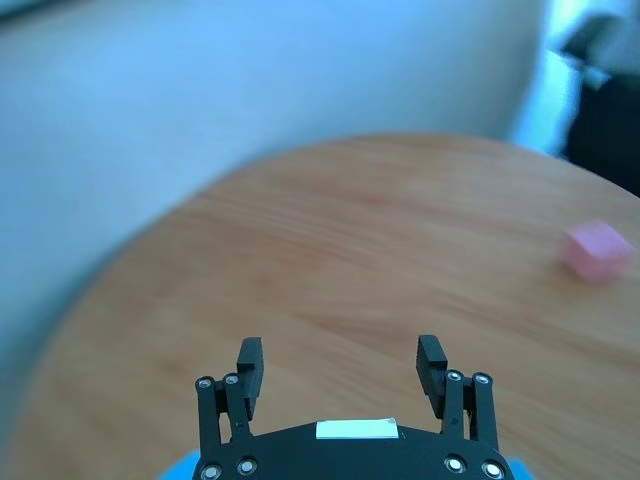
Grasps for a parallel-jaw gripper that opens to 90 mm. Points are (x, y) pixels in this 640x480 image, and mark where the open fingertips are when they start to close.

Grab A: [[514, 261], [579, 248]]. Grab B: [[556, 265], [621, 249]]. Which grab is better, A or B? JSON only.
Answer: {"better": "B", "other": "finger_hits_object"}

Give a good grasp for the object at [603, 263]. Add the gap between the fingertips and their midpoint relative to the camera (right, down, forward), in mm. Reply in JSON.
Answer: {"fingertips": [[554, 233], [625, 292]], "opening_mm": 72, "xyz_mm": [222, 14, 318]}

